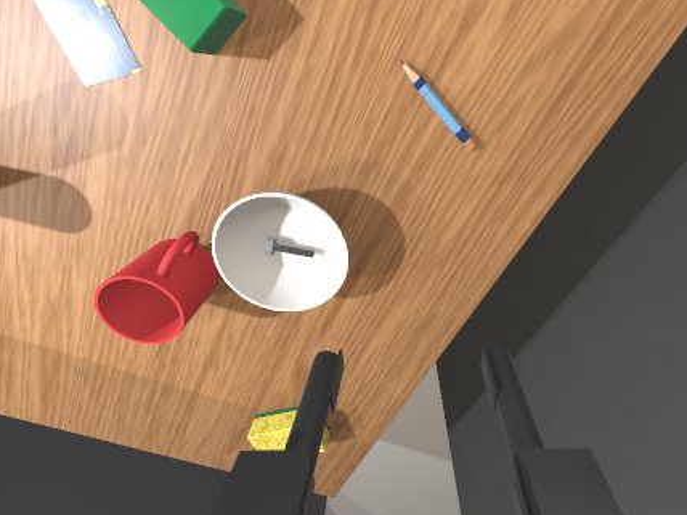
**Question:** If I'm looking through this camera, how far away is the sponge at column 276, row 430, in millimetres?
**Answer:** 499

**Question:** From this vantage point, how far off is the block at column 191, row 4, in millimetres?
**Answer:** 270

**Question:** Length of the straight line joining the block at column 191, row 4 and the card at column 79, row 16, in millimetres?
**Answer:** 120

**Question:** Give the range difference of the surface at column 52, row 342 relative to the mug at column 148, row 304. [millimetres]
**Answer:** 89

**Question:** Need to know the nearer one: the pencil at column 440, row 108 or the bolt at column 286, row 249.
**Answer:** pencil

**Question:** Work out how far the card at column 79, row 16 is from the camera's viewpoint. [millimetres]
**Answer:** 327

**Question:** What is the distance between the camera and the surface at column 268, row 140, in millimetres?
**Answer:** 352

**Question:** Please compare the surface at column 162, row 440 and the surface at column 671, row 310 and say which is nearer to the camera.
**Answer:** surface at column 671, row 310

